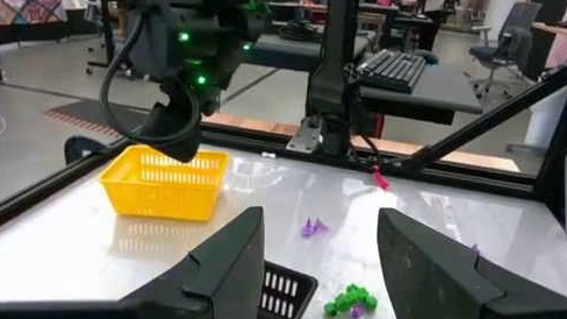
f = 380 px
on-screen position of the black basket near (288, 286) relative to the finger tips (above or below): Below.
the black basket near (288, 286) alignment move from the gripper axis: 0.01 m left, then 0.18 m down.
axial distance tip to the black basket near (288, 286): 0.19 m.
